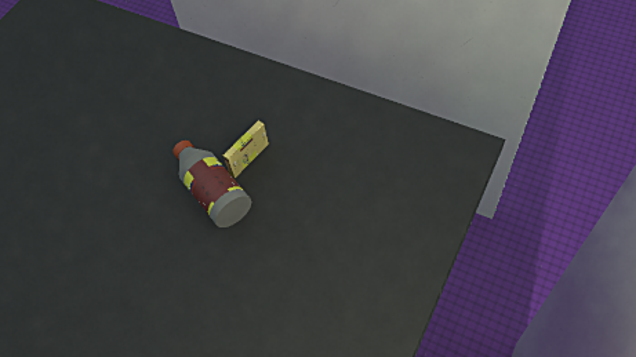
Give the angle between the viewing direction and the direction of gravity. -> 31°
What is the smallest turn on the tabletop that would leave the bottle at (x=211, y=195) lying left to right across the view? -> 52°
